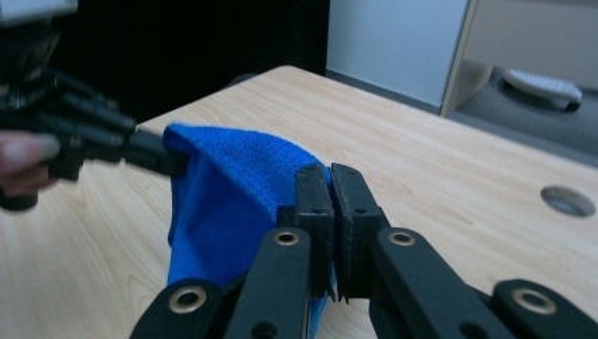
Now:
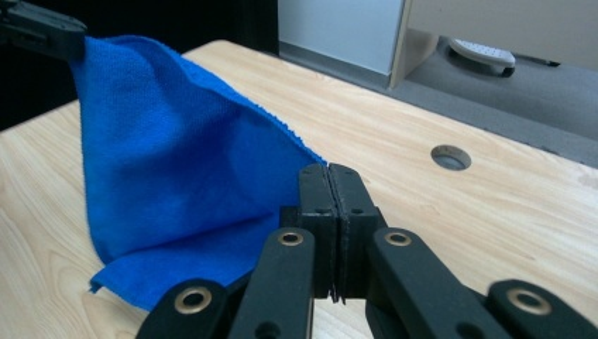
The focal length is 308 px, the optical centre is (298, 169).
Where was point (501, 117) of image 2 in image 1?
[568, 155]
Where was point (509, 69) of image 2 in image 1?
[574, 105]
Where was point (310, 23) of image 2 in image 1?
[360, 52]
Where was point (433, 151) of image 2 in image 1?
[543, 193]
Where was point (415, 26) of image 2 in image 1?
[472, 57]
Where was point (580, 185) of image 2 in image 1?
out of view
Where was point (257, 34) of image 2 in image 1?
[306, 62]
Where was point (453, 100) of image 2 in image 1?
[511, 135]
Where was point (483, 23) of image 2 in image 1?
[550, 55]
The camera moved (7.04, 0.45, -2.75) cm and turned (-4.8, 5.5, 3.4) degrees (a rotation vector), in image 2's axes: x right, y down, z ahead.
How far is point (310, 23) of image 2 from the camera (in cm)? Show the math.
In image 1: (360, 52)
Lens distortion: small
Without the rotation = (360, 52) rotated by (4.8, -5.5, -3.4) degrees = (323, 21)
Shift in x = 323 - 310 = 13 px
Pixels from centre = 323 - 298 = 25 px
Depth = (focal length × move right - pixels from centre × move ahead) / shift = (308 × 7.04 - 25 × (-2.75)) / 13 = (2168.32 - (-68.75)) / 13 = 2237.07 / 13 = 172.1 cm
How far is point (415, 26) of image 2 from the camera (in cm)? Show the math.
In image 1: (472, 57)
Lens distortion: small
Without the rotation = (472, 57) rotated by (4.8, -5.5, -3.4) degrees = (433, 24)
Shift in x = 433 - 415 = 18 px
Pixels from centre = 433 - 298 = 135 px
Depth = (focal length × move right - pixels from centre × move ahead) / shift = (308 × 7.04 - 135 × (-2.75)) / 18 = (2168.32 - (-371.25)) / 18 = 2539.57 / 18 = 141.1 cm
